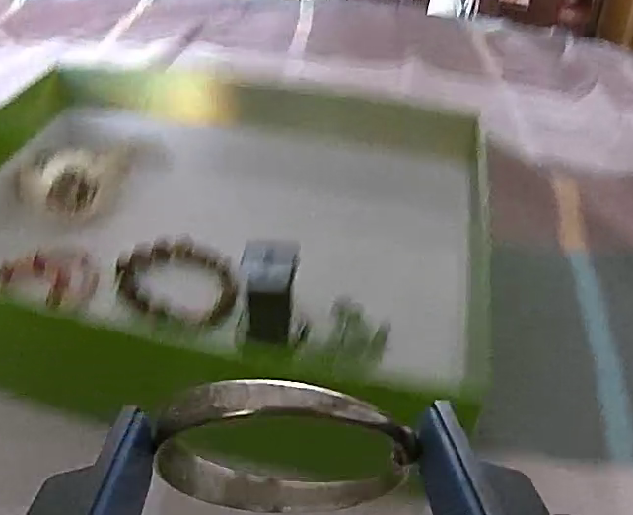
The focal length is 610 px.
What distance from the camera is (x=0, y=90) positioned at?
19.56 inches

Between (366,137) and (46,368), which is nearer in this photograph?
(46,368)

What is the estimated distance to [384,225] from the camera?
0.362 m

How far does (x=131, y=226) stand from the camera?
0.347 metres

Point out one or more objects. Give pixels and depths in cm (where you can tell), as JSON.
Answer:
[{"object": "green box", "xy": [202, 360], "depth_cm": 19.5}, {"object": "silver bangle", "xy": [283, 490]}]

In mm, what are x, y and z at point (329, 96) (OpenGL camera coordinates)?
(8, 94, -345)

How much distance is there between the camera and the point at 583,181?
0.428 metres

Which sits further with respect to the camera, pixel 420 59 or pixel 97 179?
pixel 420 59

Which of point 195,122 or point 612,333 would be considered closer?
point 612,333

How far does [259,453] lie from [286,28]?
20.72 inches

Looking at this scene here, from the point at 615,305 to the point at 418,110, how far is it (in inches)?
6.42

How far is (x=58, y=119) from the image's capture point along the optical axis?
0.378m

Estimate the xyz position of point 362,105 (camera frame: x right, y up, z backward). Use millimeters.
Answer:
(27, 88, -344)

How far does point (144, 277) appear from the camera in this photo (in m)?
0.315

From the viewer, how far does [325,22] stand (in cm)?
65.7

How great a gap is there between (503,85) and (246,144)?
0.309m

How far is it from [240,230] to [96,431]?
0.151 metres

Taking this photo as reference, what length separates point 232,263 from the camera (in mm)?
329
